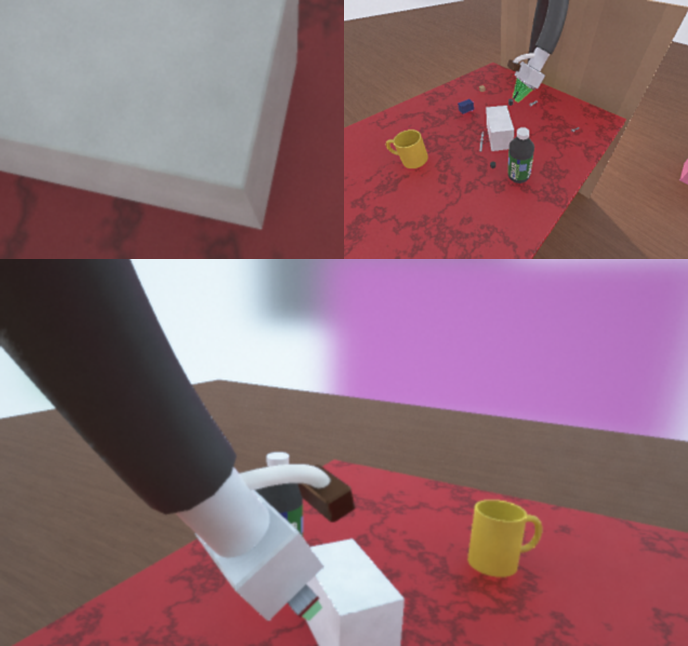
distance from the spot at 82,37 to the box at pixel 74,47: 0.4 centimetres
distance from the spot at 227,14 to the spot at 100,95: 4.0 centimetres
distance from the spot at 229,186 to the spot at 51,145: 4.7 centimetres
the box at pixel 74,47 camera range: 14.9 centimetres
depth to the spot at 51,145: 14.2 centimetres
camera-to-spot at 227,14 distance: 14.3 centimetres
